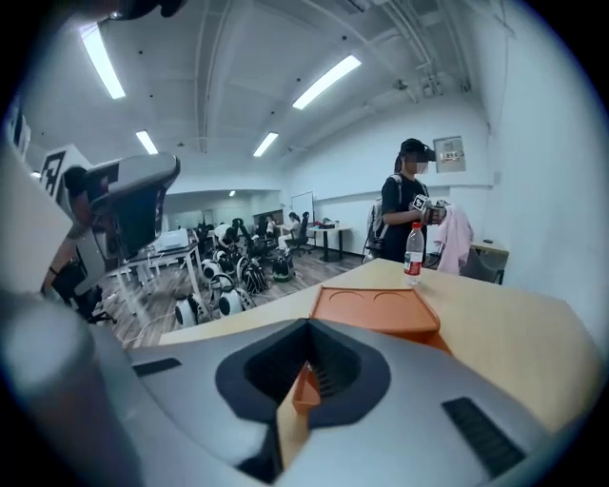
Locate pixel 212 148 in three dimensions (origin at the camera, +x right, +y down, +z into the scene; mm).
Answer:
(-2832, -2931, 3372)

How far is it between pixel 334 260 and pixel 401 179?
8.561 ft

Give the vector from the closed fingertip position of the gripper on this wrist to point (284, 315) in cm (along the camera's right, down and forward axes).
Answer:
(-5.7, 13.8, 26.7)

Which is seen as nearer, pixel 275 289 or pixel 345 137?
pixel 275 289

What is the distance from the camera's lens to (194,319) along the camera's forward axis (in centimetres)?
100.5

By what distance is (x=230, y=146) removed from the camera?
353.3 centimetres

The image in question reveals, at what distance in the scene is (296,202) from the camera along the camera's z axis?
14.239 ft

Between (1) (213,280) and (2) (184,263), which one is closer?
(1) (213,280)

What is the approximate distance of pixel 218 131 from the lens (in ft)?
8.824

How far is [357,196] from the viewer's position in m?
3.007

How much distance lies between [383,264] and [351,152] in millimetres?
3029

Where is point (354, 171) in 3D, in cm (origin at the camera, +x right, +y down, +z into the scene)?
(103.4, -162.9, 284.7)

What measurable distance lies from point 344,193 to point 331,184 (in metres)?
0.487

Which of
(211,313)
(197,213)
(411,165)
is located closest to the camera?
(411,165)

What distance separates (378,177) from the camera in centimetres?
247.8

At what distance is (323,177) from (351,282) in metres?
3.654

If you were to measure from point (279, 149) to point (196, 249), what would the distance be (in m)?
3.749

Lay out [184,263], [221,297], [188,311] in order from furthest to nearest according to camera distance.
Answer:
[184,263] → [221,297] → [188,311]

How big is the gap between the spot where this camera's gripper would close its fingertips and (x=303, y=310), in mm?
313

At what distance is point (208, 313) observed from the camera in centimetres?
115.5

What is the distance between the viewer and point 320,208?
4.032 meters

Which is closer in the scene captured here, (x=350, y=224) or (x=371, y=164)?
(x=371, y=164)

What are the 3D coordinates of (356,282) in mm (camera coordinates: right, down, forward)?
(192, 140, 536)

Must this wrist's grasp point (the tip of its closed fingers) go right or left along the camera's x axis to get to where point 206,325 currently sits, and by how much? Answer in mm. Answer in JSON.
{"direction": "left", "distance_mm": 267}

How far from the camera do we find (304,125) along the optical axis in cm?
282.3

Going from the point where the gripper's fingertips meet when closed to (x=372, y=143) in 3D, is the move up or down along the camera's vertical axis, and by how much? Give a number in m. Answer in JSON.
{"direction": "up", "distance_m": 2.083}

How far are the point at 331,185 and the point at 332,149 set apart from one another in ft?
2.962
